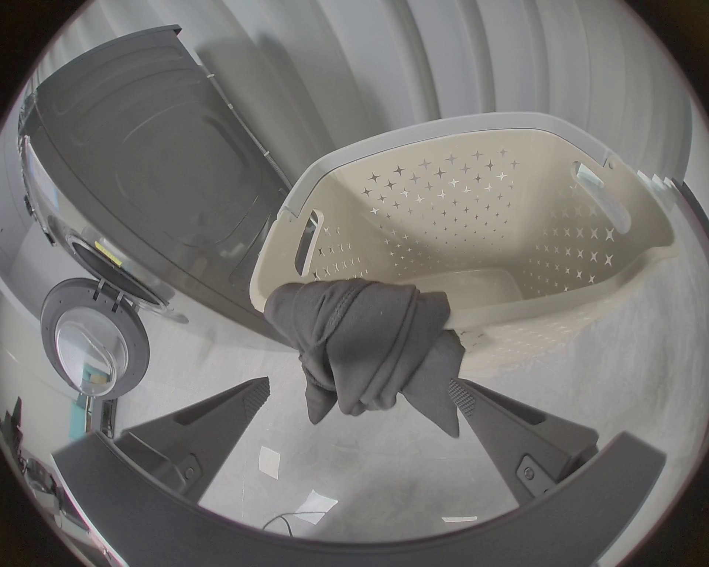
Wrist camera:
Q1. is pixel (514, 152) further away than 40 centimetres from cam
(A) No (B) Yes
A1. (A)

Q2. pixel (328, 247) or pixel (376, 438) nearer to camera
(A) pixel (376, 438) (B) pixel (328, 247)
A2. (B)

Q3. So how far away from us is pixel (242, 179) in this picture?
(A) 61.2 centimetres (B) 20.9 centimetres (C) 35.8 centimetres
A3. (C)

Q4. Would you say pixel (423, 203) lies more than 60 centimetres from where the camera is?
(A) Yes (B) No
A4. (B)

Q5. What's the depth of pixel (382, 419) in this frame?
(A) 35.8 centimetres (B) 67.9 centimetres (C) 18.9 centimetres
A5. (A)

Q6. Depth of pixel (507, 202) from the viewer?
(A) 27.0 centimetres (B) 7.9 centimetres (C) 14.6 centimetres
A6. (A)

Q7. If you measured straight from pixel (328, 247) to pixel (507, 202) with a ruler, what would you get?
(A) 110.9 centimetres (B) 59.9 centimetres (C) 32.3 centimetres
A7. (C)

